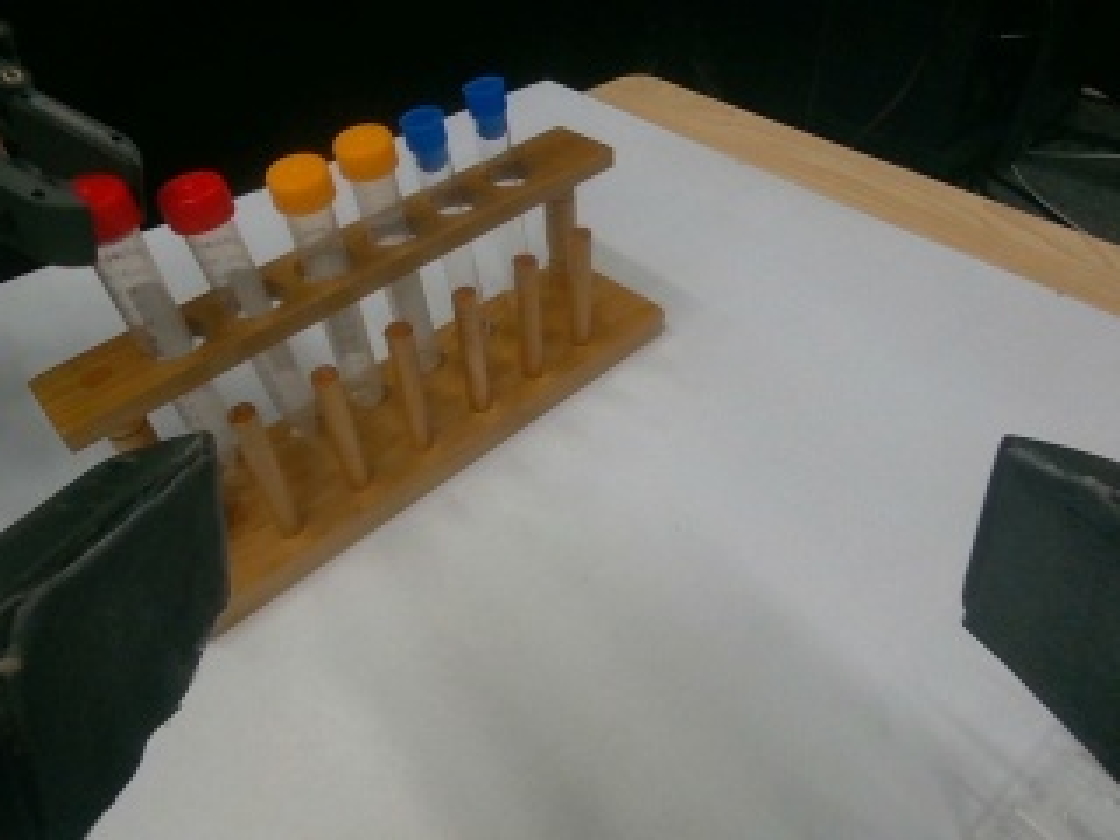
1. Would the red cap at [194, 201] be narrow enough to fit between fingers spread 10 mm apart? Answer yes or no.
no
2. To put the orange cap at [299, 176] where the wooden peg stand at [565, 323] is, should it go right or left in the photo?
right
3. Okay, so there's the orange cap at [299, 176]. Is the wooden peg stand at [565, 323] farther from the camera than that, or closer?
farther
